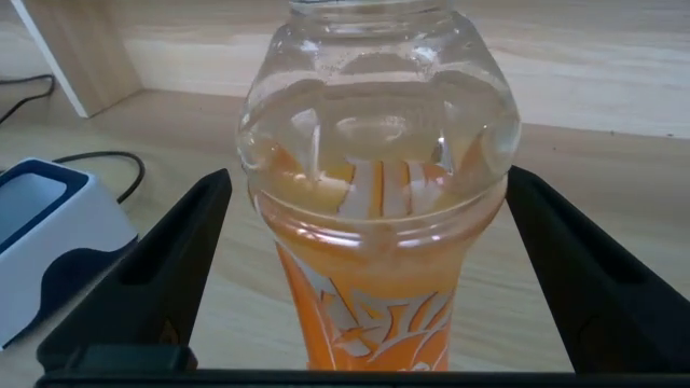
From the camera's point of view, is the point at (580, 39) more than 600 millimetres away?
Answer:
No.
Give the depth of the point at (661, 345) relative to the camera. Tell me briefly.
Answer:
That's 62 millimetres.
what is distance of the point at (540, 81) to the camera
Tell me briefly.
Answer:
Looks like 354 millimetres.
